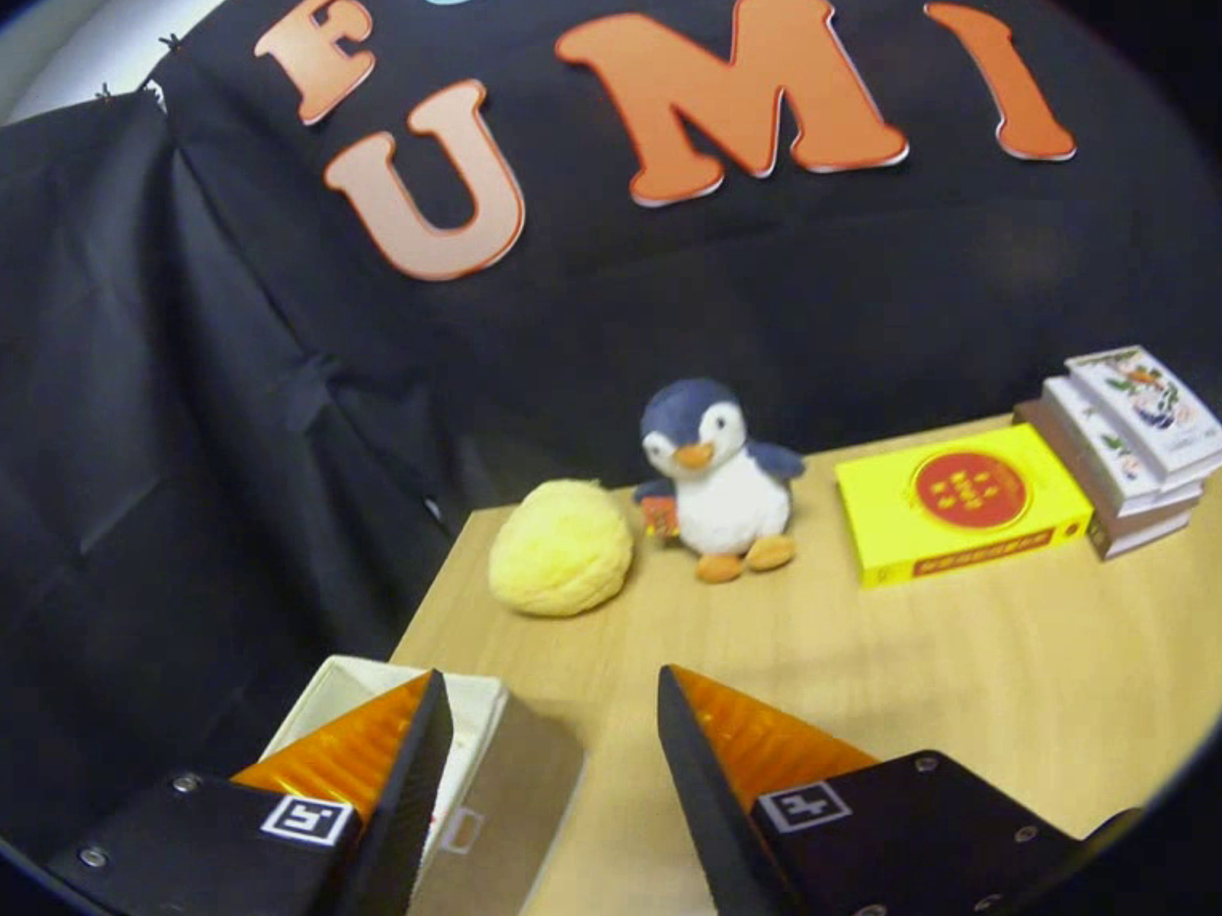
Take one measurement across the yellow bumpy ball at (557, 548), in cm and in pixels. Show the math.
Real size ≈ 14.6 cm
Edges: (492, 548), (631, 548)
Apparent size = 631 − 492 = 139 px
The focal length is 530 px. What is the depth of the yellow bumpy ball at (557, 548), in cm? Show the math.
Depth = focal length × real size / apparent size = 530 × 14.6 / 139 = 55.7 cm
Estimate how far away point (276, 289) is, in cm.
89.1
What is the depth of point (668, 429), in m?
0.474
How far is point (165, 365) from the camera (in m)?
0.747
